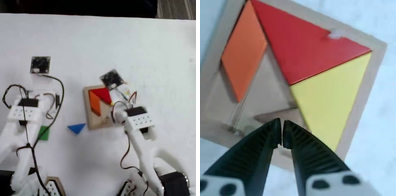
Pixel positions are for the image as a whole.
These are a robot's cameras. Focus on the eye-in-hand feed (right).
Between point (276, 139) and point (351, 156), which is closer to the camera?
point (276, 139)

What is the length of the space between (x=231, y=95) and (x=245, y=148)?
5.1 cm

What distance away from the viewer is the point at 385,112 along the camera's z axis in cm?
15.0

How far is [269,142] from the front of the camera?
10.5cm

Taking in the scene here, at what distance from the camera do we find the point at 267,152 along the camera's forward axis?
0.330 feet

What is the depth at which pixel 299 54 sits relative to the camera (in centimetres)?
13.1

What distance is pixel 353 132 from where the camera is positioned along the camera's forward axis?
14.0 cm

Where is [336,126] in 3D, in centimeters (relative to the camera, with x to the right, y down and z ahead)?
(2.8, 2.1, 13.8)

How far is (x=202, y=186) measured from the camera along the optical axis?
0.07 meters

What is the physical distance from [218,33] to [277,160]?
0.10 metres

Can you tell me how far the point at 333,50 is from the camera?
0.441 ft

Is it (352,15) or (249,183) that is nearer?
(249,183)

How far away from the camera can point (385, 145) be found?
0.15 metres

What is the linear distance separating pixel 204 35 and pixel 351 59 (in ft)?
0.35

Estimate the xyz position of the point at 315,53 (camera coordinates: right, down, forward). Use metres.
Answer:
(0.012, -0.032, 0.133)

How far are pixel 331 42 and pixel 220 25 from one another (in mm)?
78

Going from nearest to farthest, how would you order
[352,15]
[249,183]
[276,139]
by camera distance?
1. [249,183]
2. [276,139]
3. [352,15]
